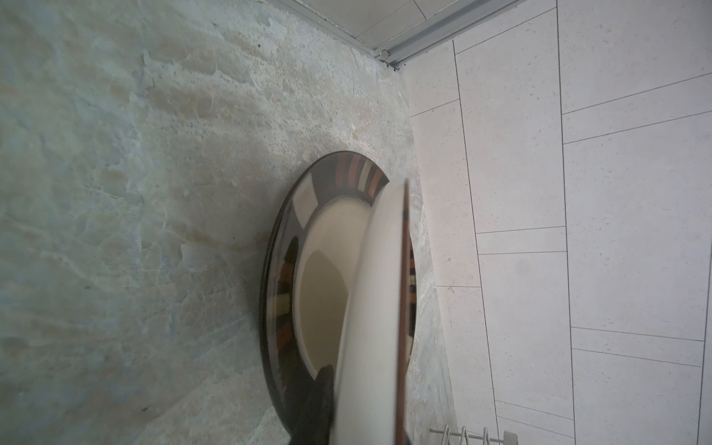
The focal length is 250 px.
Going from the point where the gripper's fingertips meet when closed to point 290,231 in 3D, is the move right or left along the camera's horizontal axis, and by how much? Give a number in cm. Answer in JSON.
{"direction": "left", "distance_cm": 3.2}

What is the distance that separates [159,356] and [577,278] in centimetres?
52.3

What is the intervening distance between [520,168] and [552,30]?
0.166 meters

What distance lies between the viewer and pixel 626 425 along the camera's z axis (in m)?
0.397

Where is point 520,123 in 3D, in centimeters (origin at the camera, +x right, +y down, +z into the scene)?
(26.4, -15.8, 36.9)

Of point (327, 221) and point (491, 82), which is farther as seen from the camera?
point (491, 82)

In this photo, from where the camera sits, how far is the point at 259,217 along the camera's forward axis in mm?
160

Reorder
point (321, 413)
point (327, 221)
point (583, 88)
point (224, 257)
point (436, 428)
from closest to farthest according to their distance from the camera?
point (321, 413) → point (224, 257) → point (327, 221) → point (583, 88) → point (436, 428)

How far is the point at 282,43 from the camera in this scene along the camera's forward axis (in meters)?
0.187

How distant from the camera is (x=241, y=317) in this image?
146 mm

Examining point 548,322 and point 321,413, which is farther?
point 548,322

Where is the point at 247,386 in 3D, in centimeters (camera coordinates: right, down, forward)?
(-5.7, 8.2, 14.7)

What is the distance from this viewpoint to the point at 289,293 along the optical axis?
0.153m

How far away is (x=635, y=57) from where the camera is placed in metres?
0.297

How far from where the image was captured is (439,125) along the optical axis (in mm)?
427

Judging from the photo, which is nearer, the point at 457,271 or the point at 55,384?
the point at 55,384

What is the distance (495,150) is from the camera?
394mm

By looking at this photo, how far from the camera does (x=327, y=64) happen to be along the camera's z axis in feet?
0.760

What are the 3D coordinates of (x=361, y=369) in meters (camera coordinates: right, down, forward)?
(0.005, 0.035, 0.070)

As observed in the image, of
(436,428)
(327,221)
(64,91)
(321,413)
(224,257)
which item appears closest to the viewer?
(321,413)

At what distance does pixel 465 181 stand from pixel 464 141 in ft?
0.202

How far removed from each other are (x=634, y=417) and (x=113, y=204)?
68.4 centimetres

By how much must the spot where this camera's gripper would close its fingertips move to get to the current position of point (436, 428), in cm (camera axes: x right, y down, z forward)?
(15.7, 24.9, 32.0)

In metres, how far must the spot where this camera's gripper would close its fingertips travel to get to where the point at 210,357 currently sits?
0.079

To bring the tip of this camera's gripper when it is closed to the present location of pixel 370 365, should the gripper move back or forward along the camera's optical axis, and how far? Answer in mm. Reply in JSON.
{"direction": "back", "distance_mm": 25}

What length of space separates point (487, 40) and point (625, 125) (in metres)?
0.207

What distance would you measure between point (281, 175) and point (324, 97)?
0.094m
